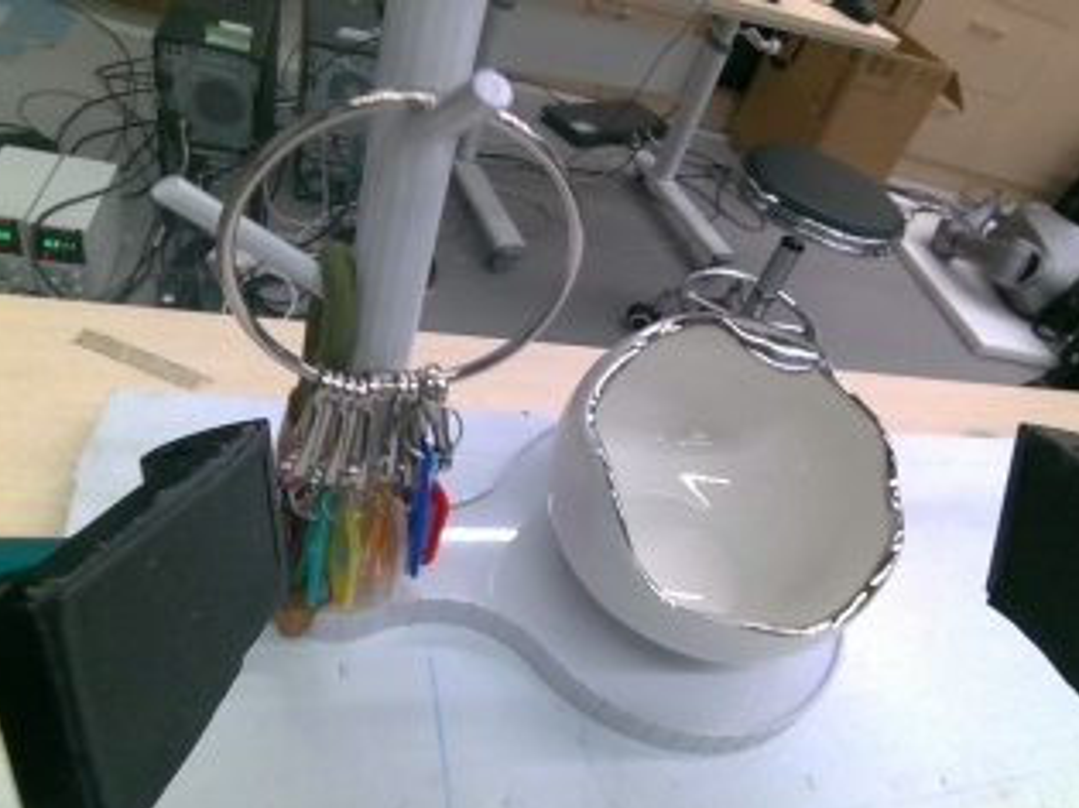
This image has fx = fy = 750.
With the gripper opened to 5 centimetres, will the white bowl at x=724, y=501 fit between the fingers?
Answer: no
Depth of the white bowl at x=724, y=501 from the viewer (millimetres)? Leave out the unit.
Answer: 332
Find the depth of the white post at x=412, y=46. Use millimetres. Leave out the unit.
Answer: 152
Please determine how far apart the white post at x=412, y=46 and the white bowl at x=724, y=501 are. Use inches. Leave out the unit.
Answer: 9.3
